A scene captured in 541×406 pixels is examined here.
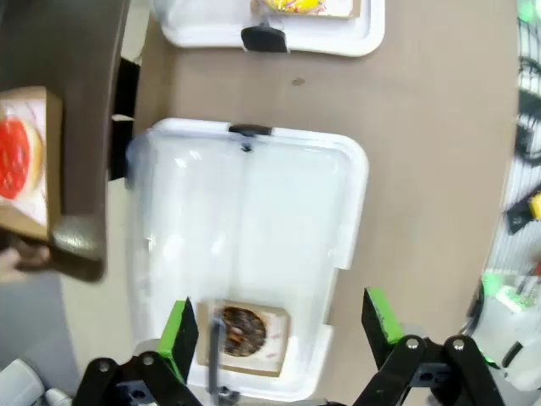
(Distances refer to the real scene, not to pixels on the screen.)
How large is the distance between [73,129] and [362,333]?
49.3cm

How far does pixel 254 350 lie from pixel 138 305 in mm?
204

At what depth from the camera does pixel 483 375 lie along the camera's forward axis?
69 mm

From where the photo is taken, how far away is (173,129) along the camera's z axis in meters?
0.400

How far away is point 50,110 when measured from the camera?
9.03 inches

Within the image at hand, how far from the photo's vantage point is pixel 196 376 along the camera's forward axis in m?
0.482

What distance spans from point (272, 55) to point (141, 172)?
0.246m

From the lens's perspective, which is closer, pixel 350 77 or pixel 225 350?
pixel 350 77

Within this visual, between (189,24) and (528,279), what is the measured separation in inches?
33.32

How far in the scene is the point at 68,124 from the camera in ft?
0.825

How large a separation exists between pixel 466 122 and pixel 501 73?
113 mm

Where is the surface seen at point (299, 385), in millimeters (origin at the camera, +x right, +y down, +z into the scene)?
(52, 320, 475)

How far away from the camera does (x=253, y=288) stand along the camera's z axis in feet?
1.487

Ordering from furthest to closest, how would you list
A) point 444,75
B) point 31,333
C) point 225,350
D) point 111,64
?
1. point 31,333
2. point 225,350
3. point 444,75
4. point 111,64

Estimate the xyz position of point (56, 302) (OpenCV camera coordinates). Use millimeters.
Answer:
(-1414, 653, 1611)

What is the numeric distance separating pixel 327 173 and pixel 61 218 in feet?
1.090

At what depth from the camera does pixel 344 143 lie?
0.379 m

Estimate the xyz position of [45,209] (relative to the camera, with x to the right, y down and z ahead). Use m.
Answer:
(-0.223, 0.006, 0.248)

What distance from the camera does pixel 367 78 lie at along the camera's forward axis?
1.251ft

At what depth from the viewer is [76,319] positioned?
155.3 centimetres

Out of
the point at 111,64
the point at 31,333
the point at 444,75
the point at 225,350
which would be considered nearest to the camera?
the point at 111,64

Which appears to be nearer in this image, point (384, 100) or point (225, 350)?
point (384, 100)
